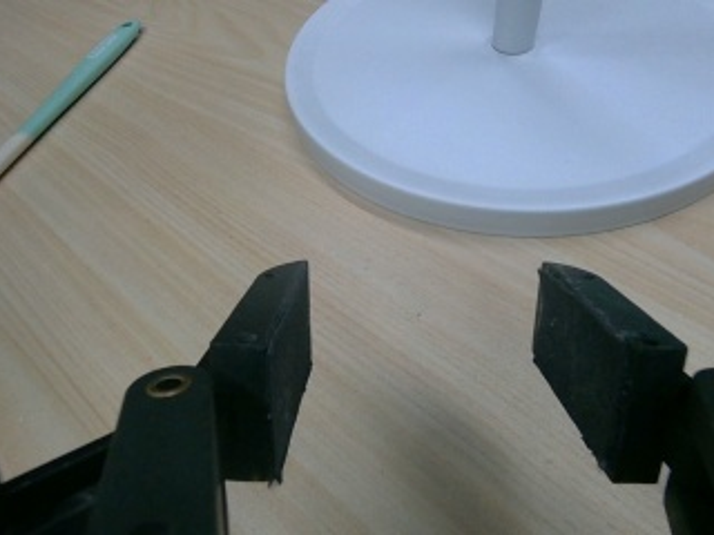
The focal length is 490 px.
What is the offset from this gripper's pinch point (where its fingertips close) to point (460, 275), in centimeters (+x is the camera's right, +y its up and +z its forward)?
(1.9, 0.4, 4.6)

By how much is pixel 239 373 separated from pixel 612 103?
18.0 centimetres

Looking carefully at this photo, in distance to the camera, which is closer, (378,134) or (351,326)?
(351,326)

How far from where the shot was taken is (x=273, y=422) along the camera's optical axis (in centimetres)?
7.1

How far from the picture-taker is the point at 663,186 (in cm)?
15.2

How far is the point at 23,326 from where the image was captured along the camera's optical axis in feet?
0.56

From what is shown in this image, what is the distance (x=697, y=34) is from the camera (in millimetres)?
202

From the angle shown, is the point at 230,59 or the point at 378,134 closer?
the point at 378,134

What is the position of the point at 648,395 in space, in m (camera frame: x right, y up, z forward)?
(0.042, -0.018, 0.067)

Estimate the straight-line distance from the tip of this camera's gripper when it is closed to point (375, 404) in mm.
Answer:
42

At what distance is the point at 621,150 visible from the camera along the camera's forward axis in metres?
0.17

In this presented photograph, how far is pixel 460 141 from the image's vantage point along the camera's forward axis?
181 millimetres

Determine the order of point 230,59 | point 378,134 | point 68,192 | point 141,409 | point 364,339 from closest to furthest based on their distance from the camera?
point 141,409 < point 364,339 < point 378,134 < point 68,192 < point 230,59

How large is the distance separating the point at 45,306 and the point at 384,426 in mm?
128

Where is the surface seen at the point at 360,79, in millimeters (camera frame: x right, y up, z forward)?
(2, 83, 214)

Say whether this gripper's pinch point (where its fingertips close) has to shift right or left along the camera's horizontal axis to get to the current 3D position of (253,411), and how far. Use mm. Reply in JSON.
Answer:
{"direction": "left", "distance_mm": 30}

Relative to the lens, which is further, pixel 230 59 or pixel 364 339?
pixel 230 59

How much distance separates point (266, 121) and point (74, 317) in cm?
11.3

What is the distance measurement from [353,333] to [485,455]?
52 mm

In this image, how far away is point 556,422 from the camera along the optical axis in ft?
0.41

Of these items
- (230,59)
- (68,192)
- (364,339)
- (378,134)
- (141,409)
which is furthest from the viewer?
(230,59)

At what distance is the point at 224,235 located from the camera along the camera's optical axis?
183 millimetres

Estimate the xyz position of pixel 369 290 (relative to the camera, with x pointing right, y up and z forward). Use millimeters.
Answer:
(4, -8, 159)

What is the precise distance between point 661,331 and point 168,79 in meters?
0.26

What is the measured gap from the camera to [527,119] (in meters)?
0.18

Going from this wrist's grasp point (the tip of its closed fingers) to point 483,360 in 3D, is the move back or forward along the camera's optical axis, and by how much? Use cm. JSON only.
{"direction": "forward", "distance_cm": 2.8}

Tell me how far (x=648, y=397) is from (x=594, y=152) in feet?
0.41
